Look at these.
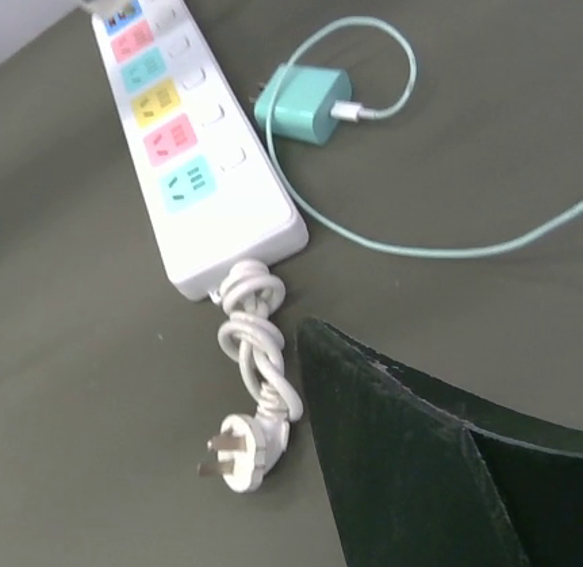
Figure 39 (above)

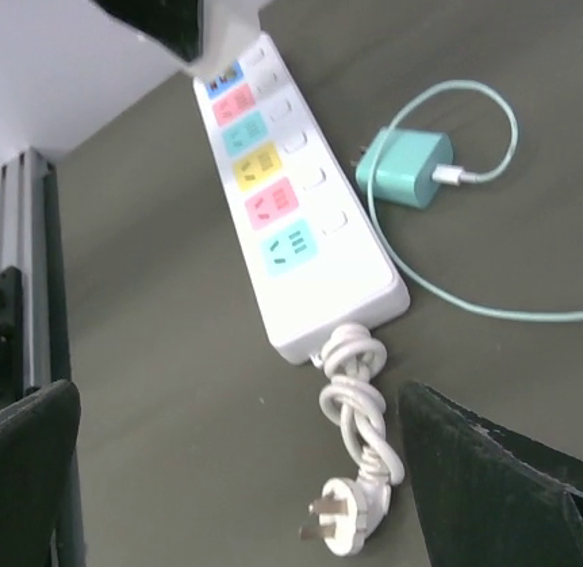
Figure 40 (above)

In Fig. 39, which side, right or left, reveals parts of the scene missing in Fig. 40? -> right
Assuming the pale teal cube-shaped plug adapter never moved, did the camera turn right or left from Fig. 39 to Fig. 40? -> left
